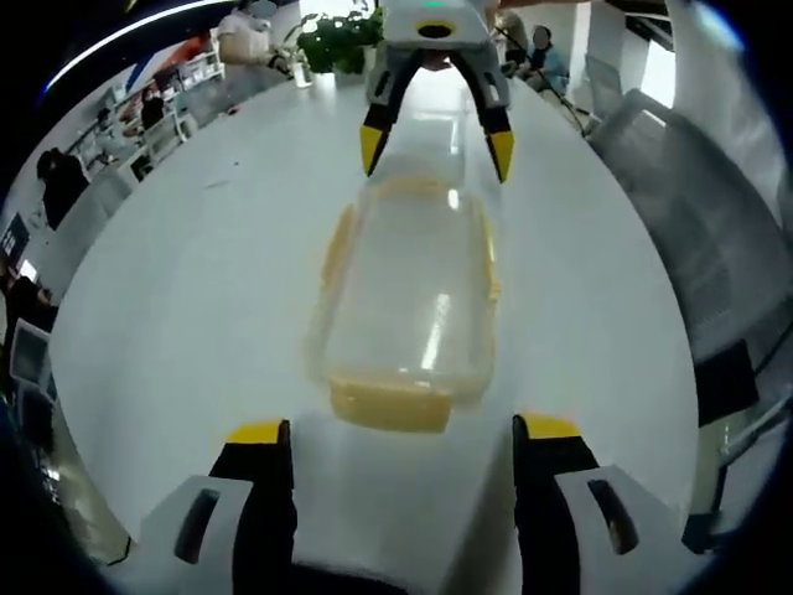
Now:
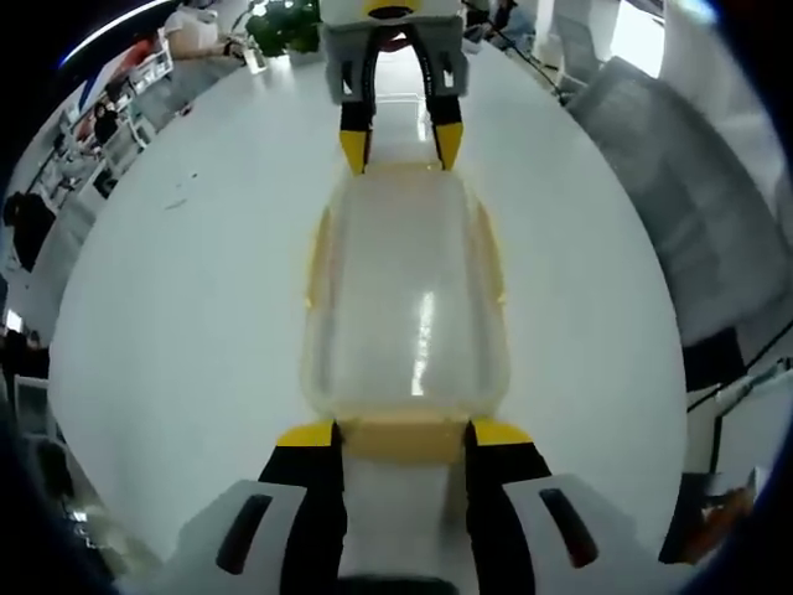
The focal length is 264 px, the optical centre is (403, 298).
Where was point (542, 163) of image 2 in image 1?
[558, 185]
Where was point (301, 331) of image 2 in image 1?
[309, 304]
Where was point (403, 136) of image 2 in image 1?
[427, 151]
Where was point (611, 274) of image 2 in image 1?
[621, 288]
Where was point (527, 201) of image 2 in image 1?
[540, 215]
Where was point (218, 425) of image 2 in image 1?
[208, 383]
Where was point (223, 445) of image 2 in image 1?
[207, 404]
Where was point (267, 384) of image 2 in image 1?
[265, 349]
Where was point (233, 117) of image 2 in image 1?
[276, 123]
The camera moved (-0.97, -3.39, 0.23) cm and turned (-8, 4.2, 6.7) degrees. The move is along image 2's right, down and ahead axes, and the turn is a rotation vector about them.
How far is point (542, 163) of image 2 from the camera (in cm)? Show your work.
In image 1: (558, 185)
Lens distortion: too large to triangulate
Estimated depth ≈ 23.4 cm
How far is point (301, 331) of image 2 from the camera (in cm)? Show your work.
In image 1: (309, 304)
Lens distortion: small
Without the rotation = (309, 304) rotated by (8, -4.2, -6.7) degrees = (285, 279)
Shift in y = 279 − 331 = -52 px
Pixels from centre = 279 − 298 = -19 px
Depth = (focal length × move down − pixels from centre × move ahead) / shift = (264 × (-3.39) − (-19) × 0.23) / (-52) = (-894.96 − (-4.37)) / (-52) = -890.59 / (-52) = 17.1 cm
